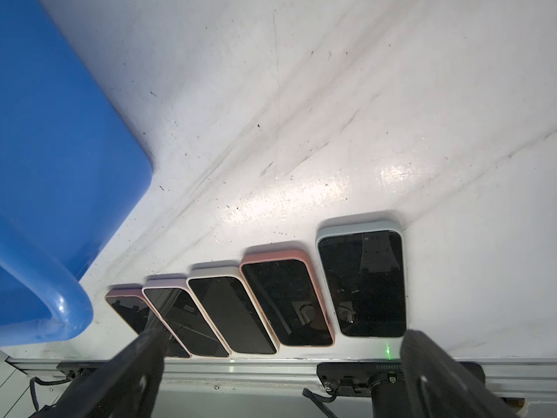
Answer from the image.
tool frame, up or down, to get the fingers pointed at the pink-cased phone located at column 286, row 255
Go down.

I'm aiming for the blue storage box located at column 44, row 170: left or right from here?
That's left.

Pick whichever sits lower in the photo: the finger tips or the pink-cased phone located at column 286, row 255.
The finger tips are lower in the photo.

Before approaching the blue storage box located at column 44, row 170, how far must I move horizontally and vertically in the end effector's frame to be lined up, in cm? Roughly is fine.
Go 13 cm left and 4 cm up.

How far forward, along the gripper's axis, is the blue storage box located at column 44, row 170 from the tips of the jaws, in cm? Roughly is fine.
6 cm ahead.

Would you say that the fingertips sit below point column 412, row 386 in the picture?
No.

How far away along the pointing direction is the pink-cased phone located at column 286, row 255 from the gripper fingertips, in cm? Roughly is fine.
About 13 cm along the axis.

